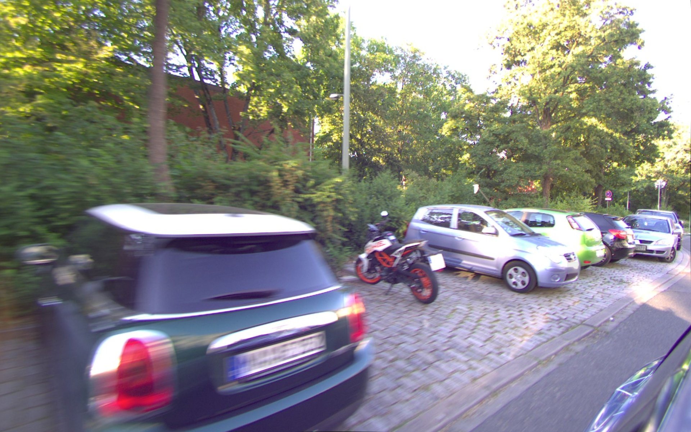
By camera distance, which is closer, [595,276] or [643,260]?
[595,276]

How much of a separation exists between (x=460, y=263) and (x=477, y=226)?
120 cm

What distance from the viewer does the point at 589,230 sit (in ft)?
26.4

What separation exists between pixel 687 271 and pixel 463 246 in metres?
7.60

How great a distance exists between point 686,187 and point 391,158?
3914 cm

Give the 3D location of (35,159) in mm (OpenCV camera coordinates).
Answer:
(-4871, -801, 5706)

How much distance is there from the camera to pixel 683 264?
35.3 feet

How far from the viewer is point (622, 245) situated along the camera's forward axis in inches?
372

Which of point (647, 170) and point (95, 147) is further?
point (647, 170)

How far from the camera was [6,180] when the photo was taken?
4.31m

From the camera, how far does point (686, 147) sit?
4250 centimetres

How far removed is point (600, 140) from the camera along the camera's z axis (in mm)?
17139

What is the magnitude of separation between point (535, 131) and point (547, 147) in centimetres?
195

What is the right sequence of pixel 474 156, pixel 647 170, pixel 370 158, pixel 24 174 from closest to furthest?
pixel 24 174 < pixel 474 156 < pixel 370 158 < pixel 647 170

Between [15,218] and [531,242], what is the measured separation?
7575mm

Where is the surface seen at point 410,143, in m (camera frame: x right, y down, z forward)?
(5.95, -5.61, 30.49)

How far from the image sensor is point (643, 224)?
13.9 m

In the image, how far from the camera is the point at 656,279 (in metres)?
8.21

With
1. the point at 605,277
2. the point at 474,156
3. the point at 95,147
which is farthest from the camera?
the point at 474,156

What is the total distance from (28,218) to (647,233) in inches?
610

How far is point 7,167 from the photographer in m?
4.59

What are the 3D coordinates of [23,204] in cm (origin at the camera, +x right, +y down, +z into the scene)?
(-407, -9, 457)

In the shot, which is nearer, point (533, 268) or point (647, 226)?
point (533, 268)
